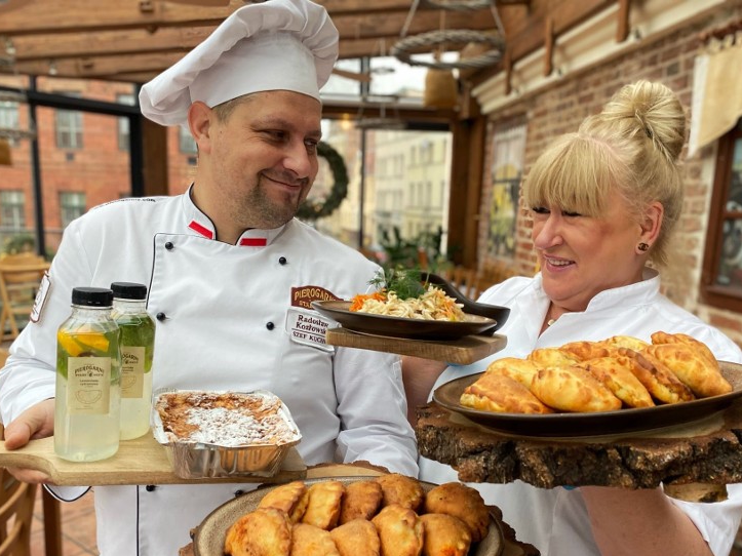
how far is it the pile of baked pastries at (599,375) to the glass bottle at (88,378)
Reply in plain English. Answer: The segment joining the pile of baked pastries at (599,375) and the glass bottle at (88,378) has a length of 54.2 centimetres.
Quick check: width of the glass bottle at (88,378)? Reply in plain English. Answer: Width-wise, the glass bottle at (88,378) comes in at 6.8 centimetres.
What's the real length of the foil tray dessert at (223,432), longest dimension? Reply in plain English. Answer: Lengthwise, the foil tray dessert at (223,432) comes in at around 16.6 centimetres.
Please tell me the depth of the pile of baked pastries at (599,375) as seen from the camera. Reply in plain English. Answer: The image puts the pile of baked pastries at (599,375) at a depth of 82.3 centimetres.
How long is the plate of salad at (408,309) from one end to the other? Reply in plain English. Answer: Measured along its longest side, the plate of salad at (408,309) is about 24.9 centimetres.
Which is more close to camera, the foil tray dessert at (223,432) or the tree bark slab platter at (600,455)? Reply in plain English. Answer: Comparing how far the foil tray dessert at (223,432) and the tree bark slab platter at (600,455) are from the camera, the nearer is the tree bark slab platter.
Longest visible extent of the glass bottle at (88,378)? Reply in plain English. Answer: From one end to the other, the glass bottle at (88,378) is roughly 18.9 centimetres.
